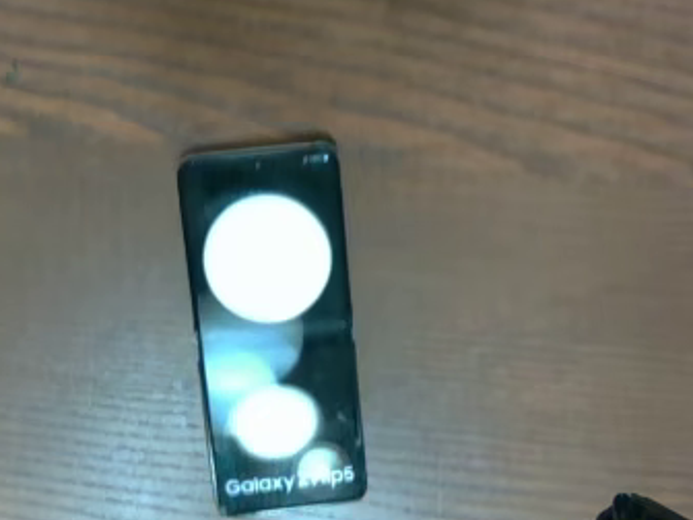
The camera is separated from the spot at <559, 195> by 317 mm.
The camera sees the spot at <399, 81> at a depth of 302 mm.
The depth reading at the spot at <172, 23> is 285 mm.
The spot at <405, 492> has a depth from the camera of 316 mm.
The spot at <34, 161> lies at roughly 279 mm from the camera.
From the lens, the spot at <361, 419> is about 302 mm away.
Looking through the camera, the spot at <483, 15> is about 306 mm away.
